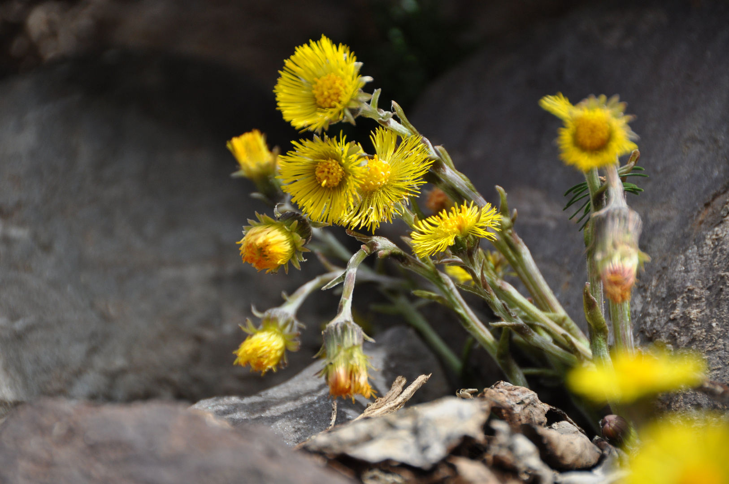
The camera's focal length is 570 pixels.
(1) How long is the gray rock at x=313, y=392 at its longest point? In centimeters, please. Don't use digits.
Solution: Ten centimetres
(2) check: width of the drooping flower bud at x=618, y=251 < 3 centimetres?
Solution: Yes
